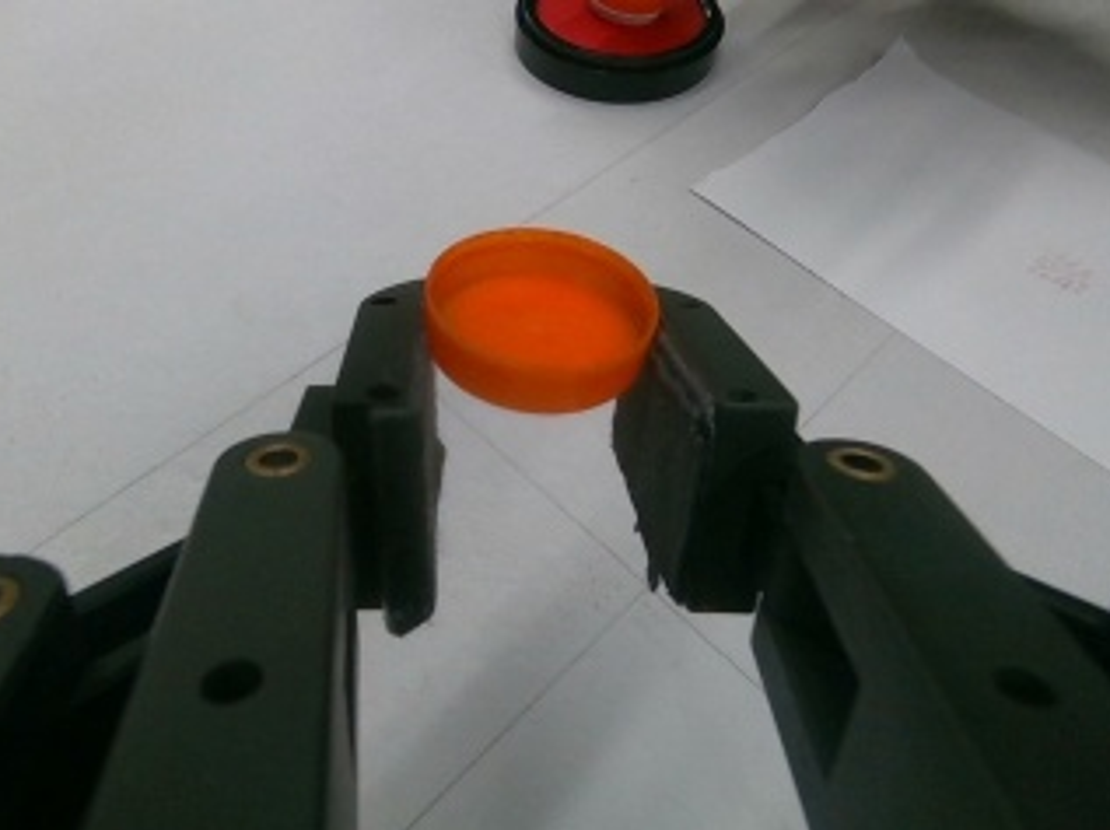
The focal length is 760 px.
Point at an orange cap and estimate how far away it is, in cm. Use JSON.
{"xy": [540, 316], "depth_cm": 10.7}
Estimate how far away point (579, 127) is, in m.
0.24
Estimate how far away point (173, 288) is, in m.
0.20
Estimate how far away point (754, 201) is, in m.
0.22
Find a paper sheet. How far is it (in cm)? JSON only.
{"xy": [999, 246], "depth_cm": 20.9}
